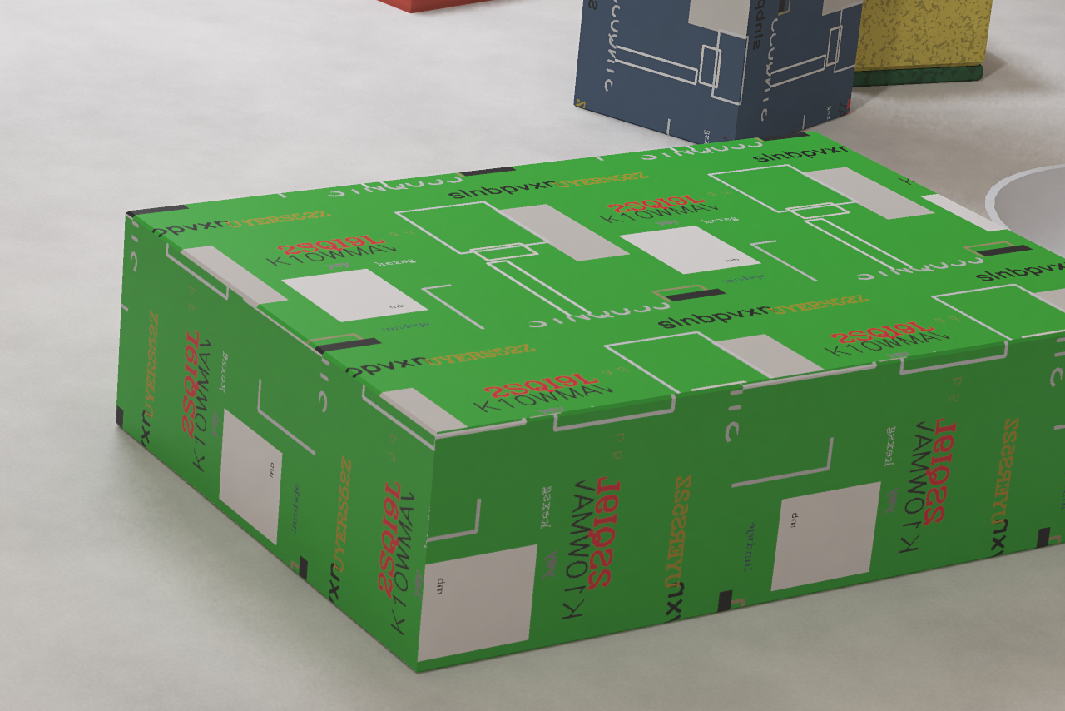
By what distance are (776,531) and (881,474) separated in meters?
0.034

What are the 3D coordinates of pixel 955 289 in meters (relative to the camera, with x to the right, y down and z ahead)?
(0.114, -0.018, 0.959)

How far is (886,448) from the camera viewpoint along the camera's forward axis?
914 mm

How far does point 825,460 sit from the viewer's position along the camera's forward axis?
90.4 cm

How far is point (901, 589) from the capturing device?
927 mm

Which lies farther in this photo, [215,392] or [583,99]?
[583,99]

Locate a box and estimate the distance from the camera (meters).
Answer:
(601, 386), 0.871 meters

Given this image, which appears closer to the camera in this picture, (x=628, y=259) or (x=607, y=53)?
(x=628, y=259)

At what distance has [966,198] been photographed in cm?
123.5

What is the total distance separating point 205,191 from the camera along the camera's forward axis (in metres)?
1.174

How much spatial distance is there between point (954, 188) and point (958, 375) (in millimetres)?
334

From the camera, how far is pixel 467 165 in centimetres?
122.2

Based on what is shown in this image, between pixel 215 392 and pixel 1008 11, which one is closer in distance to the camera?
pixel 215 392

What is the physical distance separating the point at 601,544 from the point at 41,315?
251 millimetres

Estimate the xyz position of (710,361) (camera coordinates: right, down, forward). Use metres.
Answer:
(0.045, 0.002, 0.893)

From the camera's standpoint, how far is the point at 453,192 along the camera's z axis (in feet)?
3.274

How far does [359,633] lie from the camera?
0.875 m

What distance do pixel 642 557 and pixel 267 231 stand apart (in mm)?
148
